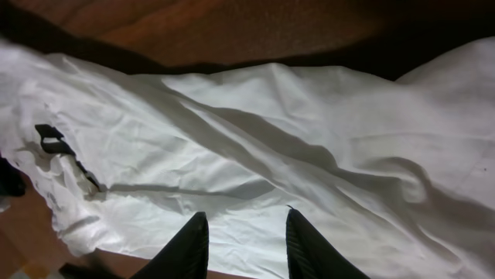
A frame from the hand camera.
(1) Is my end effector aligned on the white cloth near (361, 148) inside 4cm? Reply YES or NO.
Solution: NO
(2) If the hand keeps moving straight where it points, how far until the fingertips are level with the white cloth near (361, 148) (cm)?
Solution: 7.7cm
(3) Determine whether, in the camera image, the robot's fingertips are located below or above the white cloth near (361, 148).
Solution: below
